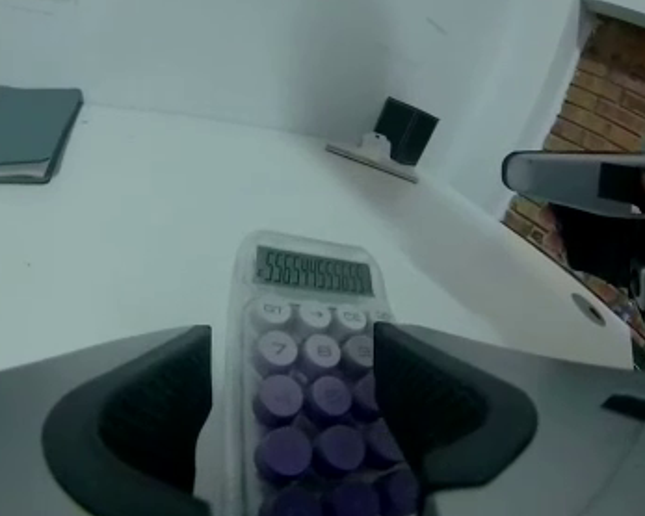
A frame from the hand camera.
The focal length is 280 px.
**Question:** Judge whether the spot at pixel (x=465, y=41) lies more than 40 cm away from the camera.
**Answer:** Yes

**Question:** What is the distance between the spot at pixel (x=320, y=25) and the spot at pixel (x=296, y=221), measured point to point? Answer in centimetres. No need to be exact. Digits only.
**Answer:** 36

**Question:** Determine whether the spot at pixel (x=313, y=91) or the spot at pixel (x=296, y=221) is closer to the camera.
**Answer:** spot at pixel (x=296, y=221)

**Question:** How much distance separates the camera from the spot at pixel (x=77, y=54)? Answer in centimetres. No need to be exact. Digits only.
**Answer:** 23

